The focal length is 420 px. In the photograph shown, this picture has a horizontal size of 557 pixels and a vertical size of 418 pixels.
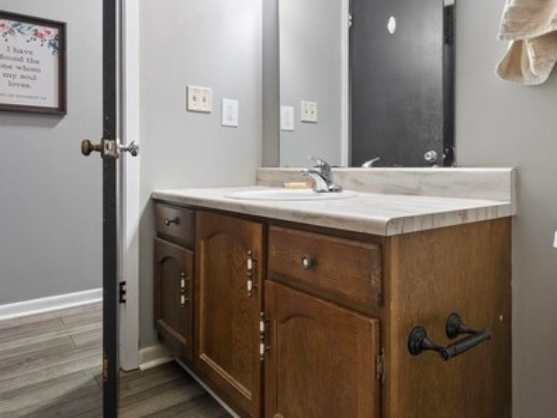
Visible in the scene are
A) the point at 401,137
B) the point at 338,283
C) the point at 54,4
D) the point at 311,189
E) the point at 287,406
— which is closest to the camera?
the point at 338,283

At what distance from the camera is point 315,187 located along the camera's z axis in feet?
4.93

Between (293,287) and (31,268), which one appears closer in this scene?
(293,287)

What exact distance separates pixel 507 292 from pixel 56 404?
159cm

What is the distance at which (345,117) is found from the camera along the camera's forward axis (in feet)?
5.32

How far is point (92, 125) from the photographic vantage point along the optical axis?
9.17 feet

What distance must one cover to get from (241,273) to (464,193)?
27.0 inches

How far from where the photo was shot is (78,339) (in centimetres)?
230

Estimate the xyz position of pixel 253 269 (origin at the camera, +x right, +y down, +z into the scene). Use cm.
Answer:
(-6, 16, 118)

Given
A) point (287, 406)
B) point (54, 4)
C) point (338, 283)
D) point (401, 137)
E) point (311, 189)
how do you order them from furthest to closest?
point (54, 4) > point (311, 189) > point (401, 137) > point (287, 406) > point (338, 283)

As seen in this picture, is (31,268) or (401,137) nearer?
(401,137)

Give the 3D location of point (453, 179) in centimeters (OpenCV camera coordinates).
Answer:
(52, -9, 117)

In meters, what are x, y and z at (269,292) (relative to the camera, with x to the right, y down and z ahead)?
(-0.02, 0.21, 1.12)

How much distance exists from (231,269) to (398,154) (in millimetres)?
672

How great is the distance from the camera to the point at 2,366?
6.65 ft

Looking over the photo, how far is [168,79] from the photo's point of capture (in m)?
1.85

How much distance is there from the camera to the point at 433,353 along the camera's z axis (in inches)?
33.9

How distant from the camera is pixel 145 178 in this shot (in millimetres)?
1841

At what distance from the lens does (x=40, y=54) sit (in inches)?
103

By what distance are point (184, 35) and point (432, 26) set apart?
1.12 metres

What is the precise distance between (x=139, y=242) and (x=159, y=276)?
0.16 m

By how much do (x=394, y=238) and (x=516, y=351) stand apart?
63 cm

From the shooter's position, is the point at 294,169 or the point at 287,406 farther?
the point at 294,169
